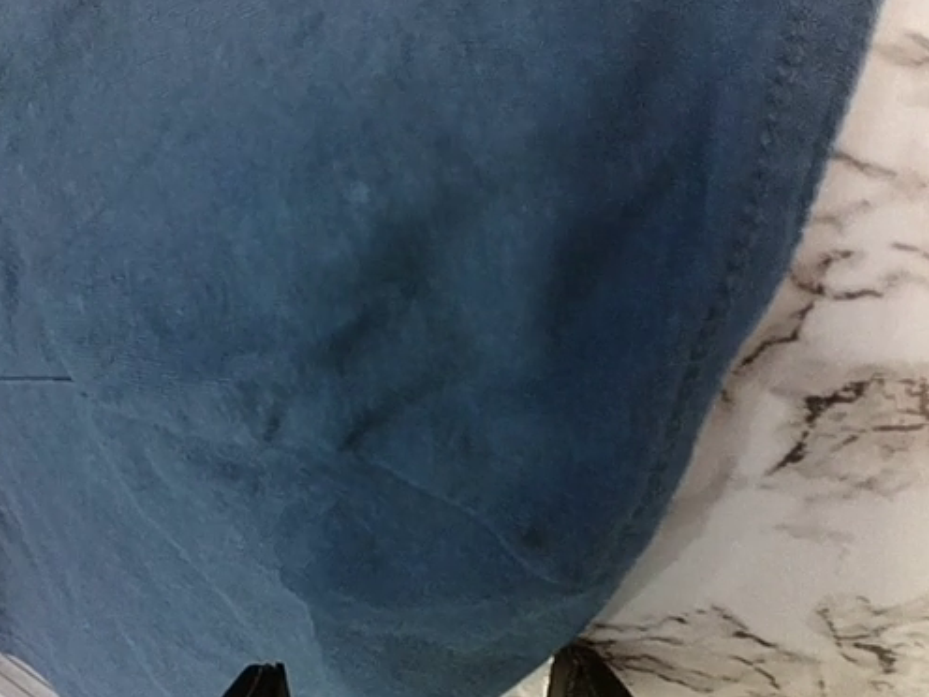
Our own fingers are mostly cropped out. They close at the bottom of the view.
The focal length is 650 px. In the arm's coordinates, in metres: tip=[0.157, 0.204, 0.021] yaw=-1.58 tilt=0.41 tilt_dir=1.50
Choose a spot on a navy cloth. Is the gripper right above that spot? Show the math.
Navy cloth: at (300, 281)
Where the gripper would land: (434, 658)
Offset right in the image: about -0.020 m
Offset up in the image: about 0.062 m
Image right, in the arm's axes = (cos(yaw), sin(yaw)) = (cos(-1.58), sin(-1.58)) = (-0.009, -1.000)
Image up, in the arm's axes = (-sin(yaw), cos(yaw)) = (1.000, -0.009)
Move = offset right * image right + offset up * image up = -0.020 * (-0.009, -1.000) + 0.062 * (1.000, -0.009) = (0.062, 0.019) m
New position = tip + move = (0.157, 0.204) + (0.062, 0.019) = (0.219, 0.223) m
Distance to move = sqrt(0.062^2 + 0.019^2) = 0.065 m
Lined up (within 0.02 m)? 0.065 >= 0.02, so no
